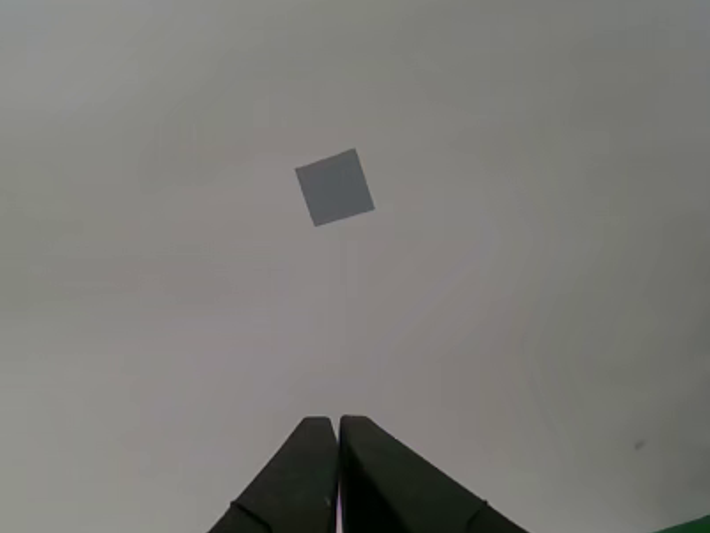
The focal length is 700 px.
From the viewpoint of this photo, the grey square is 9.9 inches away.
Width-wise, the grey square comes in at 0.9 inches.
